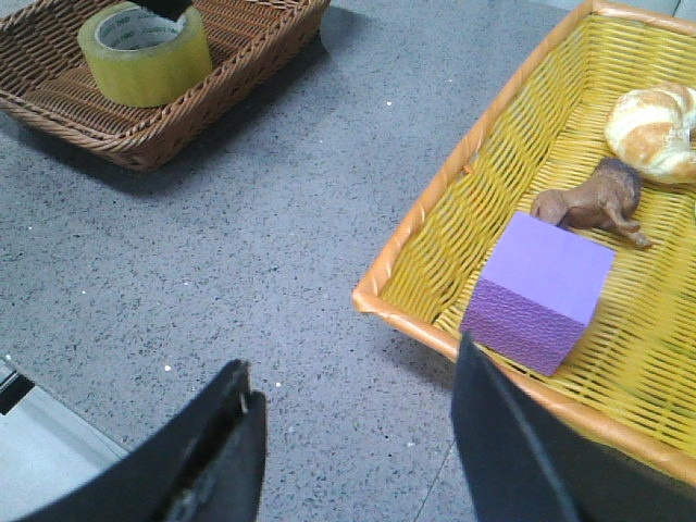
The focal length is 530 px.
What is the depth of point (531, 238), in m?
0.312
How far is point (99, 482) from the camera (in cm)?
7.1
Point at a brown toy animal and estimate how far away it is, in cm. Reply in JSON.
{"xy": [594, 200], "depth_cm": 38.4}
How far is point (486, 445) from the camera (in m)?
0.093
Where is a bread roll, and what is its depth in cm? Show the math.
Location: (653, 131)
Endpoints: (649, 88), (649, 179)
Apparent span = 179 − 88 = 91 px
Actual span ≈ 7.1 cm
Distance from the camera = focal length × actual span / apparent span = 530 × 7.1 / 91 = 41.4 cm
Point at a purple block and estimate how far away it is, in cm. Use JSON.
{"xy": [539, 289], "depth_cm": 28.9}
